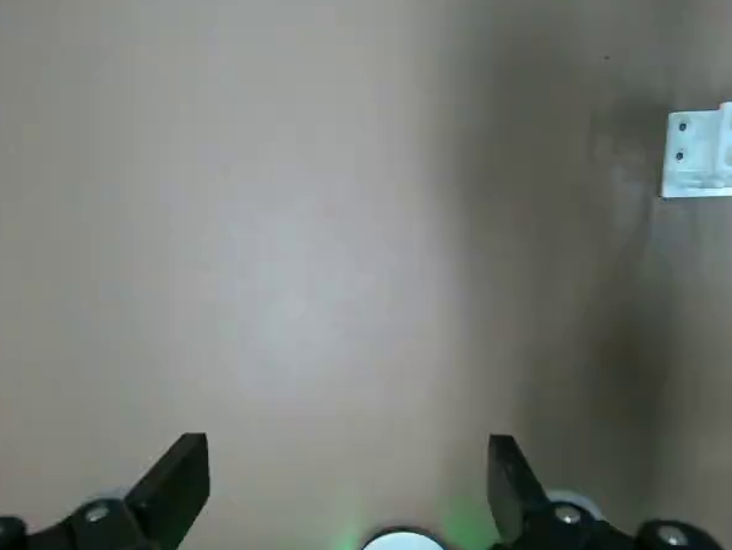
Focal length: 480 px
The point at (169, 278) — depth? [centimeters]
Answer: 62.7 centimetres
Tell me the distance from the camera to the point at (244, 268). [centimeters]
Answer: 62.1 centimetres
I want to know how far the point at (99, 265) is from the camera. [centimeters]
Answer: 62.6 centimetres
